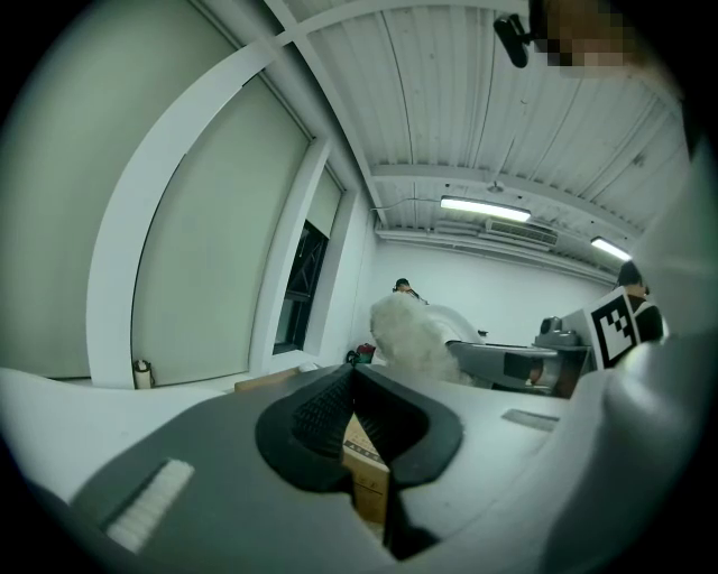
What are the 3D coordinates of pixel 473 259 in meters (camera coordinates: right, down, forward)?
(2.324, -0.519, 2.981)

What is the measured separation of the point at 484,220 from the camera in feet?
8.024

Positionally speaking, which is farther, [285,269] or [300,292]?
[300,292]

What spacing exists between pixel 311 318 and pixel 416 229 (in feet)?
8.791

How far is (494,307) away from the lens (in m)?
2.731

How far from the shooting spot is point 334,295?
2.041m

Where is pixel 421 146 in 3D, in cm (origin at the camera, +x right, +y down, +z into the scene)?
(71.7, -158.0, 152.8)

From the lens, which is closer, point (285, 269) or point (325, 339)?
point (285, 269)

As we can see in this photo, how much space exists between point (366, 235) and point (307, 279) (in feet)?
4.147

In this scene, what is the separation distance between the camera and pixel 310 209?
5.391 feet

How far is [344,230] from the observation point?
207.1 cm

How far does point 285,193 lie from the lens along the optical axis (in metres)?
1.266

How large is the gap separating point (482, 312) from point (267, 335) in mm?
3474

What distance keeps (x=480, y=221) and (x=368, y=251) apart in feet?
6.916

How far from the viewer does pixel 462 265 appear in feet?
9.932

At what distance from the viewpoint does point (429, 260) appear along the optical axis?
3.210 m

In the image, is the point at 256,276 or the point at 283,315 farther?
the point at 283,315

